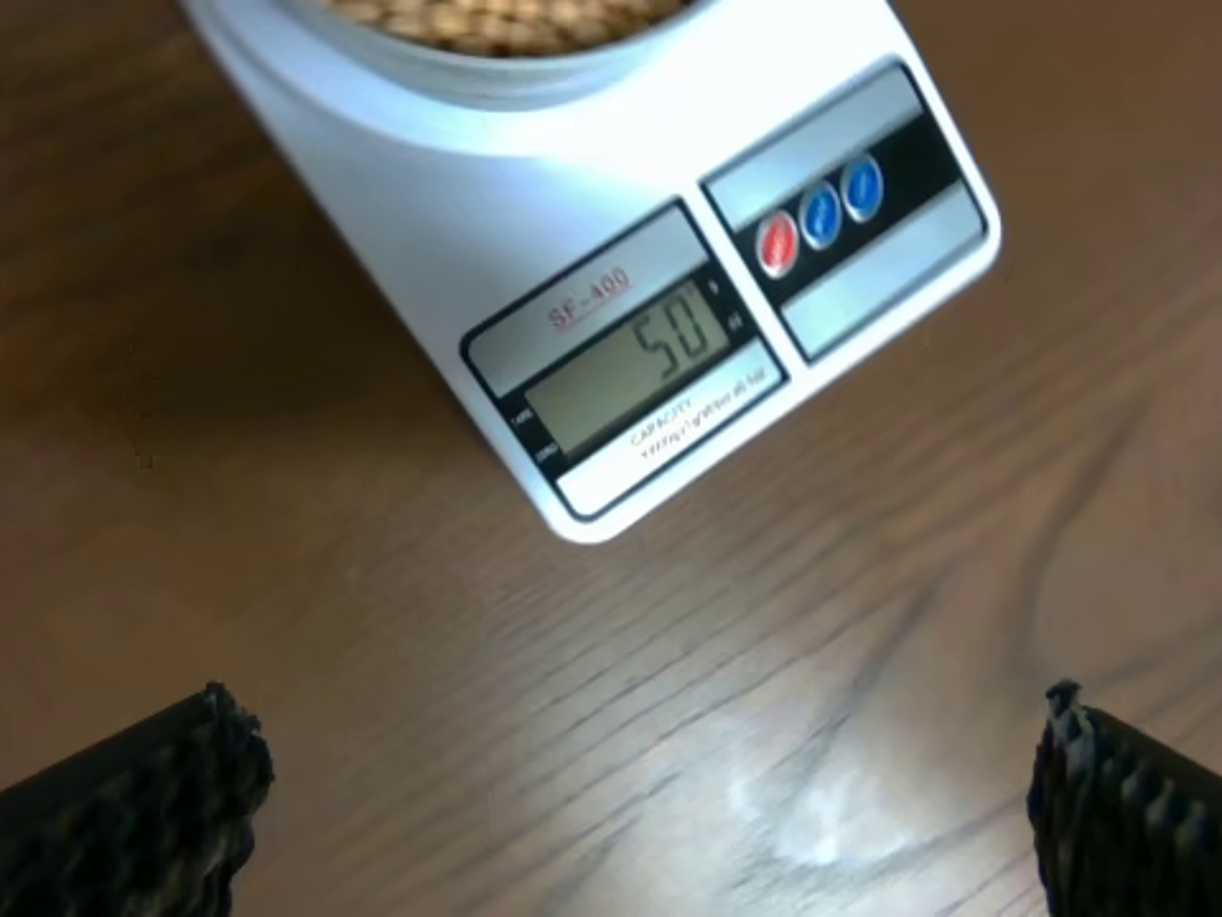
the display len (inches) ... 2
camera-to-scale distance (inches) ... 8
estimated depth of the display (inches) ... 8
